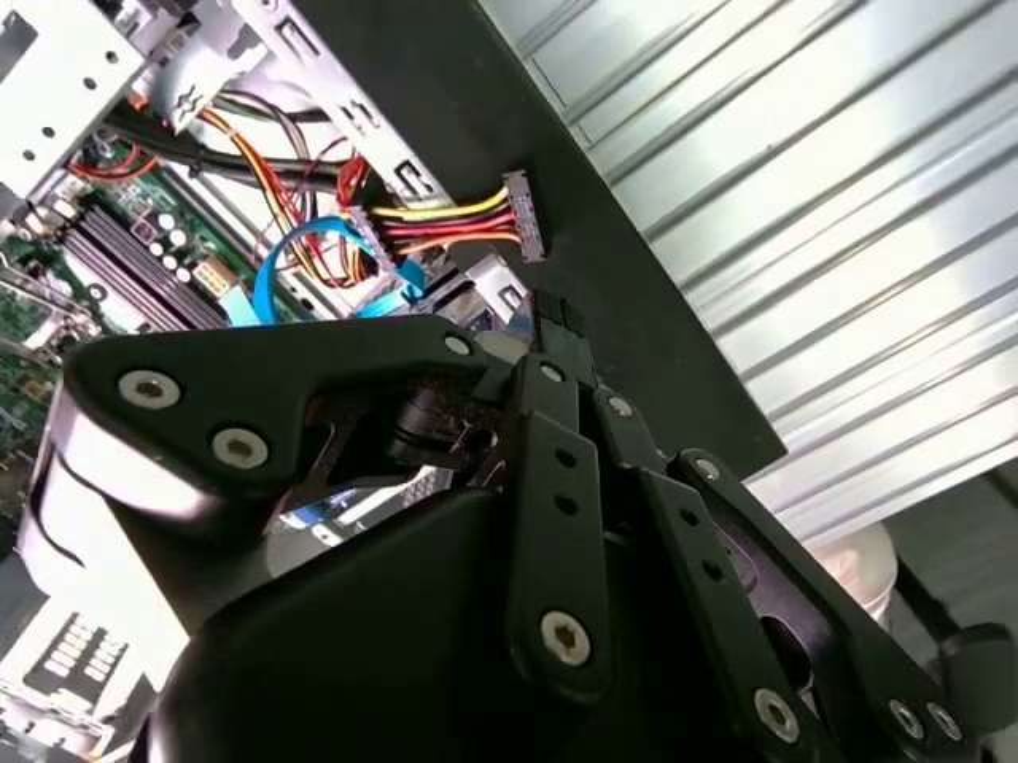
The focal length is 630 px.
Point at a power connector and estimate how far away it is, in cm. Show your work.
Pixel: (524, 215)
Edge pixels: (514, 172), (536, 260)
Size in the image = √((536 - 514)² + (260 - 172)²) = 91 px
True size ≈ 2.3 cm
Depth = focal length · true size / size in the image = 630 · 2.3 / 91 = 15.9 cm
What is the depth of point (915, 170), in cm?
34.3
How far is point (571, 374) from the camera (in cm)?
12.7
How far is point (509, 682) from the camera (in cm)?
6.1
